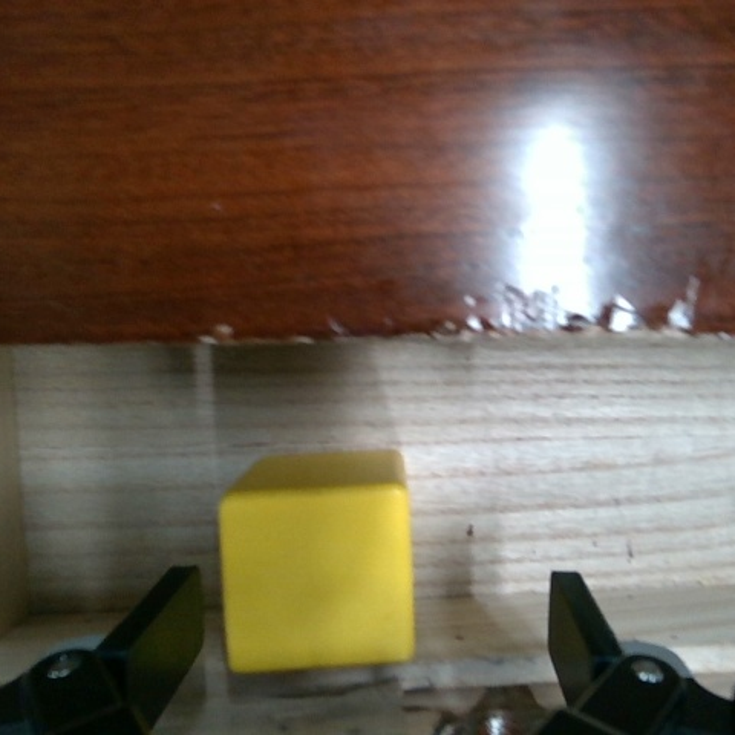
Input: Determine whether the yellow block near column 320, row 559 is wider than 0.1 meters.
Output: no
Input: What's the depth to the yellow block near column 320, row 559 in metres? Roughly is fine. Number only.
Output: 0.15
